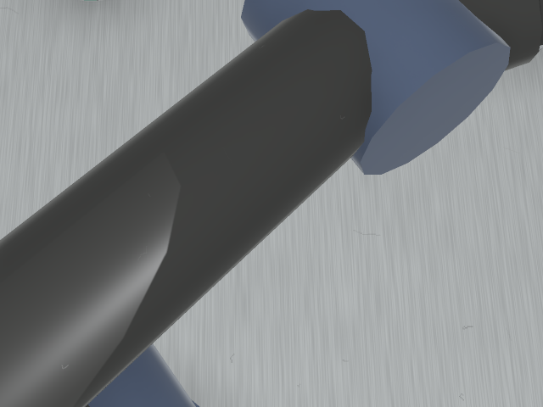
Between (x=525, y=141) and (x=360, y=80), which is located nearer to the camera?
(x=360, y=80)

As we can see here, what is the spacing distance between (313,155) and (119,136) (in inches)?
12.29

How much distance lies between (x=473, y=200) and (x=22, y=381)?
1.367 ft

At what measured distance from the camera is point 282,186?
39.8 centimetres

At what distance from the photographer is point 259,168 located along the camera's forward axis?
1.274 feet

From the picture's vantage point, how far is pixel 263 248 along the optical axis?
26.03 inches

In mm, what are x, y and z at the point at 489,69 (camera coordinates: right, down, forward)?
(100, -62, 456)

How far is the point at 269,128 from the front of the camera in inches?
15.55

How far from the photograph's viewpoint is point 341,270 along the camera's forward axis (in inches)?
25.80

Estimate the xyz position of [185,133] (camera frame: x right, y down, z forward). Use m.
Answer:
(-0.033, -0.027, 0.385)

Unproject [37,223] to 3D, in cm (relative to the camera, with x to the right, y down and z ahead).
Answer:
(-8.5, 0.7, 36.0)

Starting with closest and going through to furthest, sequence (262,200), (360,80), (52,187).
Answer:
(262,200)
(360,80)
(52,187)

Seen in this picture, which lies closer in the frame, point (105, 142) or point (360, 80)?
point (360, 80)

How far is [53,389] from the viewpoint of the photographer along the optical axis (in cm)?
33.6

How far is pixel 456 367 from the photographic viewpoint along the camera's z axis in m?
0.630

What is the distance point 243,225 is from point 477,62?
0.133 metres

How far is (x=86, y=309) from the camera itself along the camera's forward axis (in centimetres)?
34.3

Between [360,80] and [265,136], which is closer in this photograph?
[265,136]

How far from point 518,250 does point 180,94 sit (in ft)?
0.847

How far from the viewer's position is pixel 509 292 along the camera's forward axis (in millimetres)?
650

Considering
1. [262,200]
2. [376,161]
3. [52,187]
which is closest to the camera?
[262,200]

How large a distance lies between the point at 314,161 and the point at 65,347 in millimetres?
131

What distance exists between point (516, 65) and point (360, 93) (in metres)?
0.099
